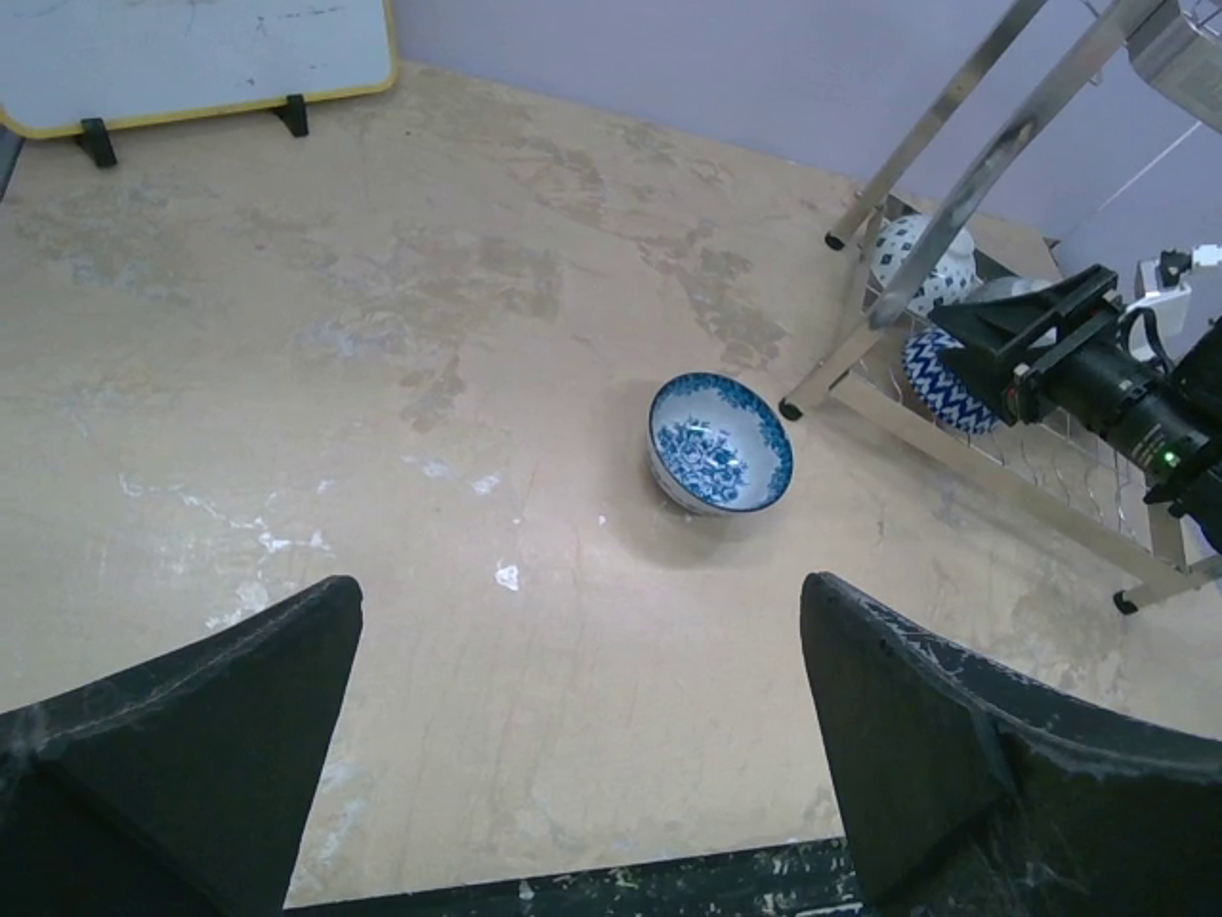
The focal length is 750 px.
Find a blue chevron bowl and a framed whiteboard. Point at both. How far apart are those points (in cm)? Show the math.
Blue chevron bowl: pixel (930, 381), depth ≈ 65.1 cm
Framed whiteboard: pixel (121, 62), depth ≈ 51.5 cm
Offset across the image ≈ 65.7 cm
Depth offset = 65.1 - 51.5 = 13.6 cm
Total distance = √(offset across the image² + depth offset²) = √(65.7² + 13.6²) = 67.1 cm
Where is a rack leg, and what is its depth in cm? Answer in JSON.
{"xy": [936, 123], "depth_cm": 68.2}
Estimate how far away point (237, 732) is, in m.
0.10
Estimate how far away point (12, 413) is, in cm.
43.4
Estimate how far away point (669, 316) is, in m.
0.67
